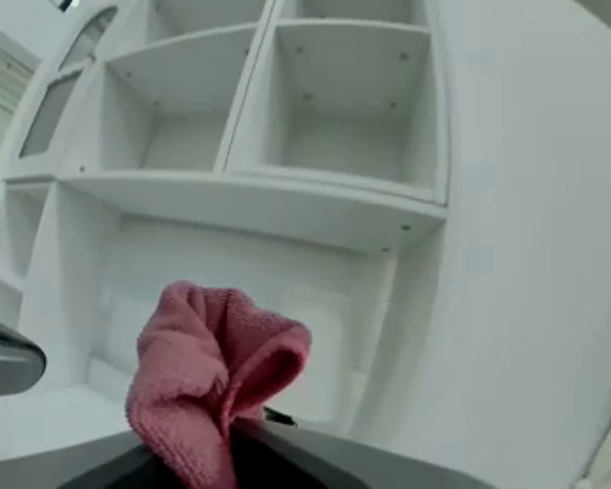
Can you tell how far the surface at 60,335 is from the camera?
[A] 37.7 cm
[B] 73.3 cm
[A]
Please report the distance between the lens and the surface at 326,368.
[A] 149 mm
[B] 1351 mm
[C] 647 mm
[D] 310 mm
[D]
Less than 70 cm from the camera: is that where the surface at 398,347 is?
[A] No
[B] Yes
[B]
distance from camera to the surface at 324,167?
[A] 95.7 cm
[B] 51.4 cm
[B]
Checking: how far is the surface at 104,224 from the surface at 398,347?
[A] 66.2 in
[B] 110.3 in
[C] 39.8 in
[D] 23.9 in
[D]
